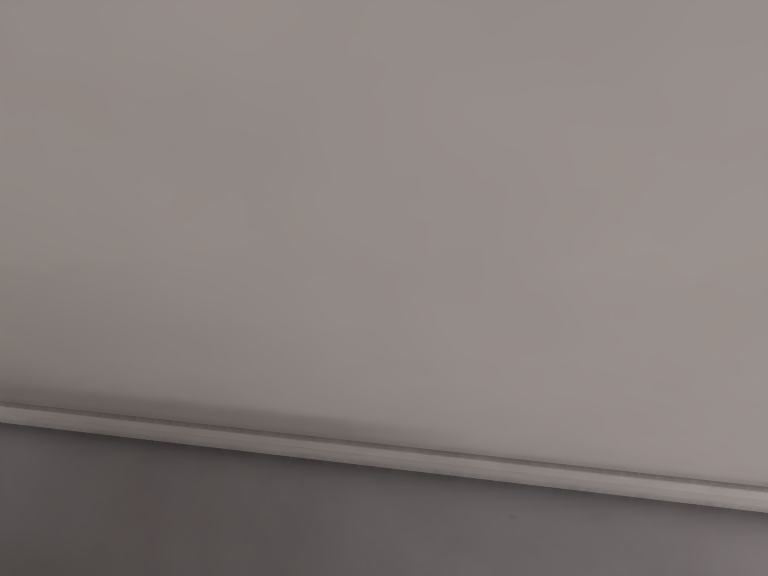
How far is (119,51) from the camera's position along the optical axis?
0.810 ft

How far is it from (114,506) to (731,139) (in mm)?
979

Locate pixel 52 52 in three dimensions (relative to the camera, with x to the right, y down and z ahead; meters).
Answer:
(-0.131, -0.093, 0.252)

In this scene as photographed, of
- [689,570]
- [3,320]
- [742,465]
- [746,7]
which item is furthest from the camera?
[689,570]

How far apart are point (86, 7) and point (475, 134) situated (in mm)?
153

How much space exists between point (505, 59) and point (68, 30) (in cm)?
16.3

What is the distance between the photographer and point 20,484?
996mm

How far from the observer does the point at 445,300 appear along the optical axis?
0.414m

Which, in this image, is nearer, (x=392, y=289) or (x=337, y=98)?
(x=337, y=98)

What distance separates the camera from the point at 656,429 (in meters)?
0.616

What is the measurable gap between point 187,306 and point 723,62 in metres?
0.391

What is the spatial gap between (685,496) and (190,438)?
68.7cm

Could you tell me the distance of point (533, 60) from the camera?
223 millimetres

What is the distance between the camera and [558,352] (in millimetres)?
469

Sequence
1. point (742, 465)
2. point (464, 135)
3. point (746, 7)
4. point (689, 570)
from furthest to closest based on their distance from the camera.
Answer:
point (689, 570), point (742, 465), point (464, 135), point (746, 7)

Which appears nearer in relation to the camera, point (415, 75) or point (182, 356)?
point (415, 75)

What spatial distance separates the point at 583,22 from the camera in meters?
0.206

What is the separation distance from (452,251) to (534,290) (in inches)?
2.52

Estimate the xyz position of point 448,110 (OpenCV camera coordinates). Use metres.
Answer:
(0.025, -0.070, 0.252)

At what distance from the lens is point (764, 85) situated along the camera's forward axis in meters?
0.219

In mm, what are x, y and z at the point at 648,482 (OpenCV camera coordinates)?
(331, 244, 798)

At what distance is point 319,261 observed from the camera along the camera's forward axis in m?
0.387

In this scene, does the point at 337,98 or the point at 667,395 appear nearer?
the point at 337,98
